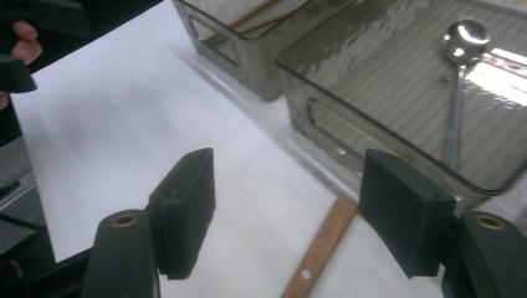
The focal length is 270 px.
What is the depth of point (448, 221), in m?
0.068
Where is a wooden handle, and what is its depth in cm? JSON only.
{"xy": [343, 211], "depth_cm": 19.5}
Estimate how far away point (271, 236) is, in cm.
20.6
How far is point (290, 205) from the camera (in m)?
0.216
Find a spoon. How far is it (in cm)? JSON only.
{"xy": [465, 39], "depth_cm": 24.2}
